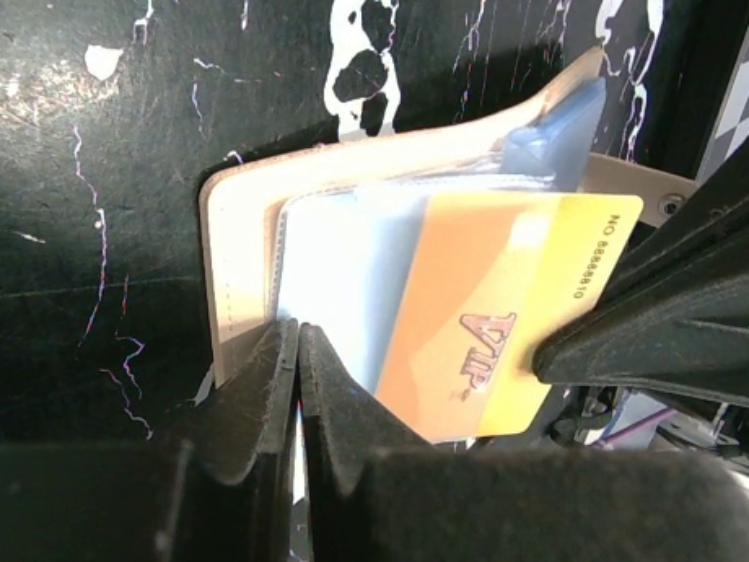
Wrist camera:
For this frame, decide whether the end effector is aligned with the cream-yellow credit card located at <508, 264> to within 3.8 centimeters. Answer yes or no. No.
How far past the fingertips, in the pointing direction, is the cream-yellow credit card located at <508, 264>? 0.013 meters.
